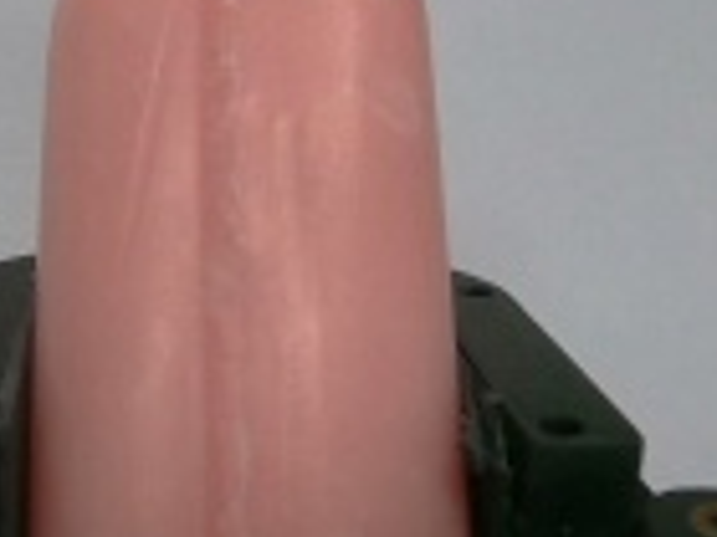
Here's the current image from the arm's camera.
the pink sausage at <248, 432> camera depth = 8 cm
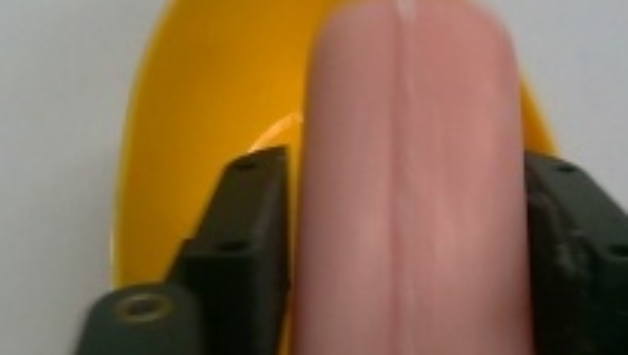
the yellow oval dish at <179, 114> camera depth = 12 cm
